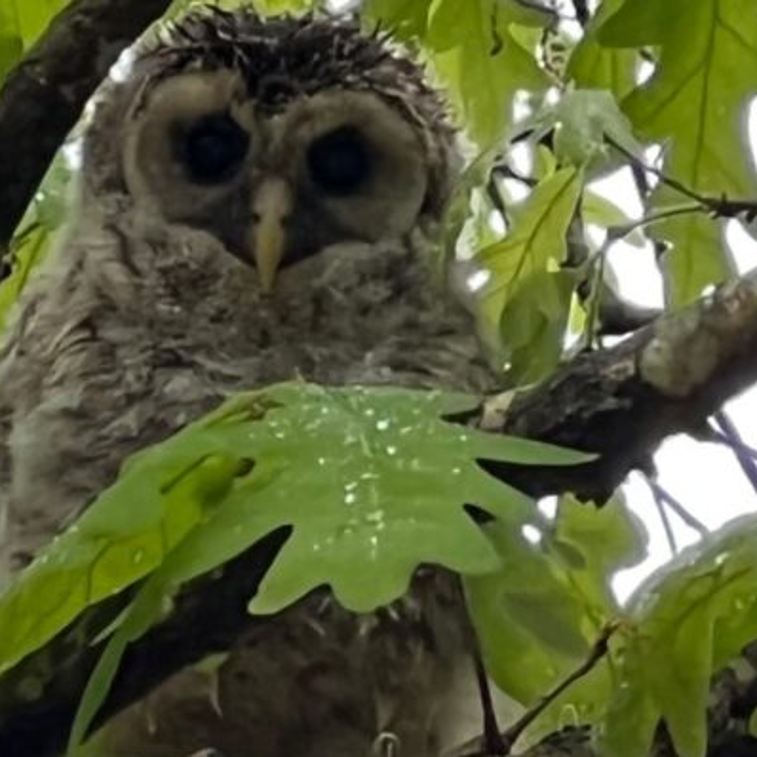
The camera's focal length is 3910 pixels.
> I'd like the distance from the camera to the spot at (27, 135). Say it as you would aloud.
one hundred twenty-five centimetres
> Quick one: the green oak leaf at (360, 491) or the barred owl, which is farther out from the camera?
the barred owl
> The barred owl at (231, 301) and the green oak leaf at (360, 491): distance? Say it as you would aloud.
fifty-two centimetres
